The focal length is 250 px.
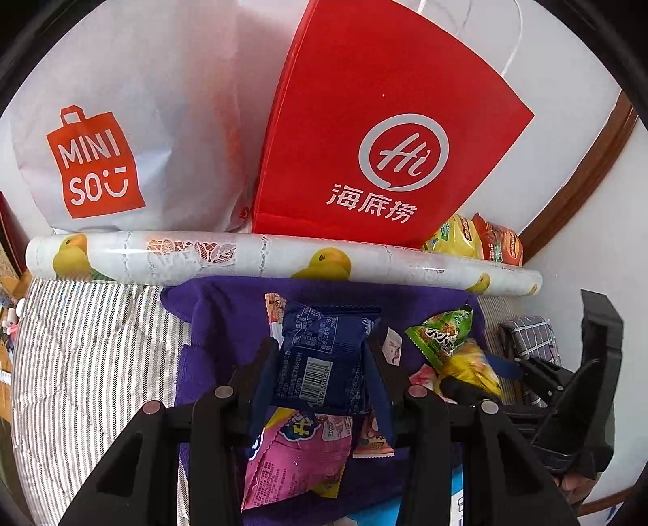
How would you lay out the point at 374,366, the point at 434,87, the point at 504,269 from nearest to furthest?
the point at 374,366
the point at 434,87
the point at 504,269

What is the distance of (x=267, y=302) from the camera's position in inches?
6.58

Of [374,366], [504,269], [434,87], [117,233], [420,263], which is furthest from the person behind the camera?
[504,269]

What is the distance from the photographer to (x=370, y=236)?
0.277 meters

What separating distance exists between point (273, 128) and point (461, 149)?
166 millimetres

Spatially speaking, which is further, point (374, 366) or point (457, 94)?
point (457, 94)

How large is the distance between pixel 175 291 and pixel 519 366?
0.329 meters

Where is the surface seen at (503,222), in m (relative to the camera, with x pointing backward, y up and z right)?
(-0.475, 0.142, 0.449)

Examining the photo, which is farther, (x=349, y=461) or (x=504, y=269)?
(x=504, y=269)

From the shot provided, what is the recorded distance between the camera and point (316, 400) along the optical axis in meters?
0.109

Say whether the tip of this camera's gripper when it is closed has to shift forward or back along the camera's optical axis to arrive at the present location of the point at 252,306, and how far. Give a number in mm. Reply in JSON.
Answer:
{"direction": "forward", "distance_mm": 81}

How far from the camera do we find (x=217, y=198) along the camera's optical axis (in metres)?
0.206

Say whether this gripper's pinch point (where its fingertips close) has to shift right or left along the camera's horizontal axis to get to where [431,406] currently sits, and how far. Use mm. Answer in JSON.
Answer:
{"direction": "right", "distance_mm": 36}

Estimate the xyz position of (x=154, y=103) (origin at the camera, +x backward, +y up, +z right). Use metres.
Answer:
(-0.094, 0.105, -0.098)

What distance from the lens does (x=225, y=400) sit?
71mm

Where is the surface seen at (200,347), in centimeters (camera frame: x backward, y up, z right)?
(-16.2, -4.9, -8.7)

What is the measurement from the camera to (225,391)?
0.247 feet

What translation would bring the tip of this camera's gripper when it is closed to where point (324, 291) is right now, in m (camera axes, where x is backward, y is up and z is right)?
(-0.103, 0.025, 0.004)

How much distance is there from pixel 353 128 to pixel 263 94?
0.126m

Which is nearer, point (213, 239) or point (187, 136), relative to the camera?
point (187, 136)

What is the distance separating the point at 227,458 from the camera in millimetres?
50

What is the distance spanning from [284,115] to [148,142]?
98 millimetres

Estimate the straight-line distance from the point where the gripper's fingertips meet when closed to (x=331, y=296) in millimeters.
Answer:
110

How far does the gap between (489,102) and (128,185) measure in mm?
295

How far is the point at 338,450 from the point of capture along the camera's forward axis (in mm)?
132

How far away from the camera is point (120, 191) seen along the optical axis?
13.5cm

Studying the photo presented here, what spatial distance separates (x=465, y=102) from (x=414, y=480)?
0.765 feet
